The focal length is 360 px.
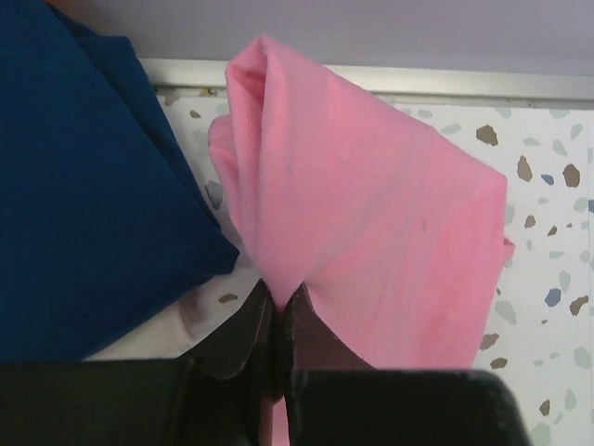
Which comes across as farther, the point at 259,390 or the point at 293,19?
the point at 293,19

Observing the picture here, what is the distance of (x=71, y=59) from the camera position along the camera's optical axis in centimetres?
19.3

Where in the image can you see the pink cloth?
(370,215)

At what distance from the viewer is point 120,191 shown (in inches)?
7.63

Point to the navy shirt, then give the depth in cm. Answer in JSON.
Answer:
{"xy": [83, 185], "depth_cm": 18.8}

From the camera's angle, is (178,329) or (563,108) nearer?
(178,329)

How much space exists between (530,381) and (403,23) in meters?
0.284

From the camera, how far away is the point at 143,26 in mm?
226

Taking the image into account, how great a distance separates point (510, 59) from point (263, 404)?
0.310 metres

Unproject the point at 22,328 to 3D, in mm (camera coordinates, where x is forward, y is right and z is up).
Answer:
(177, -139, -51)

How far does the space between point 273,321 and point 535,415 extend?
291mm

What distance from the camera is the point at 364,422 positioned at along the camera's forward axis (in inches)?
1.19

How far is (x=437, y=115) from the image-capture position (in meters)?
0.283

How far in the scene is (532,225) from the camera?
28.6 cm

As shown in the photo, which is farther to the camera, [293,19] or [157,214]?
[293,19]

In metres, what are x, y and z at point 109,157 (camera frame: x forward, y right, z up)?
(0.193, -0.104, 0.037)

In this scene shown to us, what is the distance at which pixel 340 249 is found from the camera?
0.163 m

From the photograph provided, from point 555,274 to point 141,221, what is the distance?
12.05 inches

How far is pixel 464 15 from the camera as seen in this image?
0.761 ft
